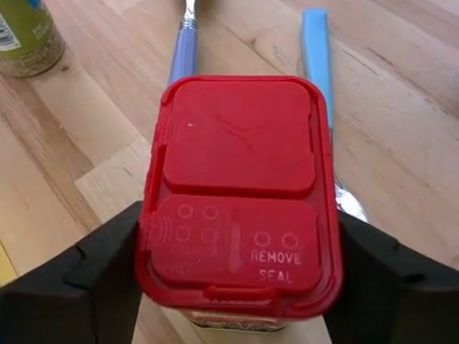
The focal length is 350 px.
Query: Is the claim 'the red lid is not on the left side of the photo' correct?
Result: no
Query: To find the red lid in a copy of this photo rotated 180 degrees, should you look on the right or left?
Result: right
